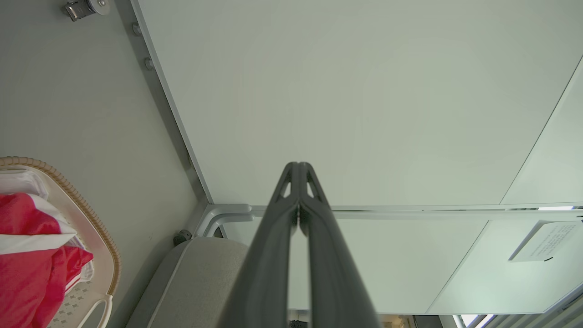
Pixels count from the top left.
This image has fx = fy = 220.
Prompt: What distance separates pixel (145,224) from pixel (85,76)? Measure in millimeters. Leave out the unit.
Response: 425

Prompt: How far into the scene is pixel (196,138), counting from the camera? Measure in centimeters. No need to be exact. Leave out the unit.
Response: 75

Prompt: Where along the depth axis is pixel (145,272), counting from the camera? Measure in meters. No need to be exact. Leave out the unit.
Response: 0.65

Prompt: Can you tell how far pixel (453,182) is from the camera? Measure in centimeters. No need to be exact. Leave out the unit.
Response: 77

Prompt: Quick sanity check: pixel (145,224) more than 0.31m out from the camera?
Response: Yes

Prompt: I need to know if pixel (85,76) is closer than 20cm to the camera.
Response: No

